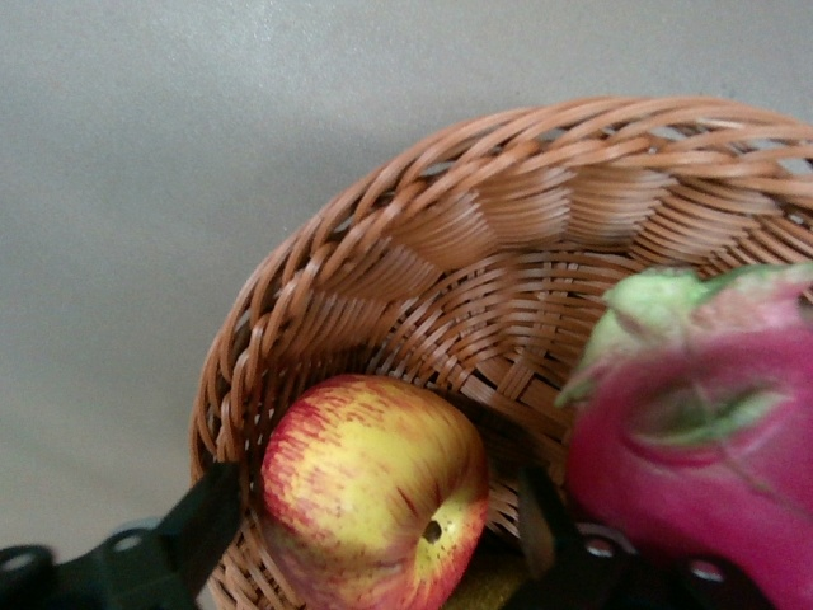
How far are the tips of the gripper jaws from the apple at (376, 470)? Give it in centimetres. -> 4.3 centimetres
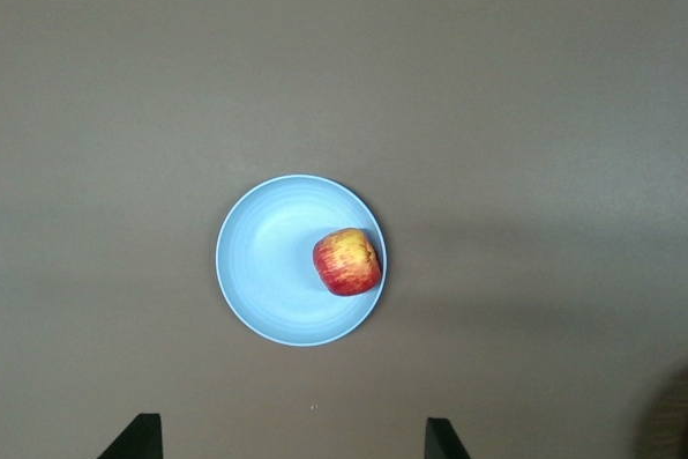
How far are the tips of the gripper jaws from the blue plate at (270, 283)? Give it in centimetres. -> 38.9 centimetres
